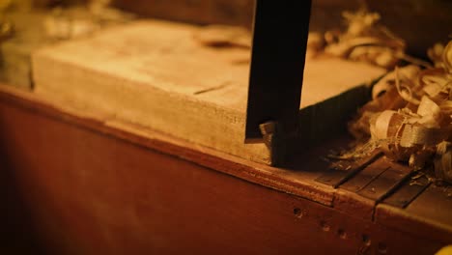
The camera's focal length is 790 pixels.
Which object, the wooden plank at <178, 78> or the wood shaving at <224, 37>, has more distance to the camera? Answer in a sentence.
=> Between the wooden plank at <178, 78> and the wood shaving at <224, 37>, the one lying at greater depth is the wood shaving.
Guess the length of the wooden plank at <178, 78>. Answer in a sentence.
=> Tip to tip, the wooden plank at <178, 78> measures about 32 cm.
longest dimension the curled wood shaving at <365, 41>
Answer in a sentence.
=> End to end, the curled wood shaving at <365, 41> spans about 8 cm.
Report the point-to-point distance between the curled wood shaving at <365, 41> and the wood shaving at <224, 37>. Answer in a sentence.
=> distance from the curled wood shaving at <365, 41> to the wood shaving at <224, 37> is roughly 17 cm
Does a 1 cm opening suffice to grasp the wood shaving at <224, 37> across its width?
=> no
